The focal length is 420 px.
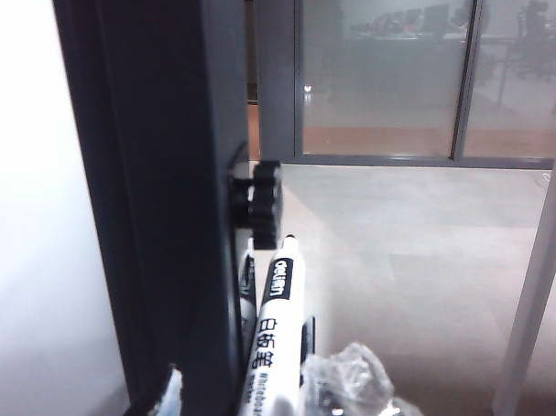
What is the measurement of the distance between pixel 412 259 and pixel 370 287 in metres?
0.28

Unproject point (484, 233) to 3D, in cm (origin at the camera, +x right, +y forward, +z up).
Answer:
(92.1, 185.9, -11.5)

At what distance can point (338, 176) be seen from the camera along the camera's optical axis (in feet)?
8.29

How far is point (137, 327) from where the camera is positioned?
4.16 inches

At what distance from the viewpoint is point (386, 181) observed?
2444 mm

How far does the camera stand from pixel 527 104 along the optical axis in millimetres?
2388

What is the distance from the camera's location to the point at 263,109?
2530 mm

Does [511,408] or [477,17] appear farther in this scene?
[477,17]

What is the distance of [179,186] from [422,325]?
137.7 centimetres

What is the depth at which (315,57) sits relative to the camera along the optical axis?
2394 millimetres

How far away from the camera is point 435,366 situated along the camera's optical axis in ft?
3.84

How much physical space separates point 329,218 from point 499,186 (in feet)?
3.58

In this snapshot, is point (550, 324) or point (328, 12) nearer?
point (550, 324)

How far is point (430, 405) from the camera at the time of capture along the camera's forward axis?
1058mm

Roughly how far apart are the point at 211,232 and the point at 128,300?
0.107 ft

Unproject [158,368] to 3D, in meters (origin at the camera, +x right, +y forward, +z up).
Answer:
(-0.031, 0.109, -0.042)

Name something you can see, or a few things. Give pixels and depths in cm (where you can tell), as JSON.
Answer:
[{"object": "black knob", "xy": [260, 203], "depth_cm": 9.3}, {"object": "glass partition", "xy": [387, 72]}, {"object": "marker pen", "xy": [276, 329], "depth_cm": 12.0}, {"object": "white table leg", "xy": [539, 293], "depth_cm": 86.5}]

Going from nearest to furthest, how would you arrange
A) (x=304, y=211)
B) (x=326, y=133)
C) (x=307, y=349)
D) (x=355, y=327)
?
(x=307, y=349)
(x=355, y=327)
(x=304, y=211)
(x=326, y=133)
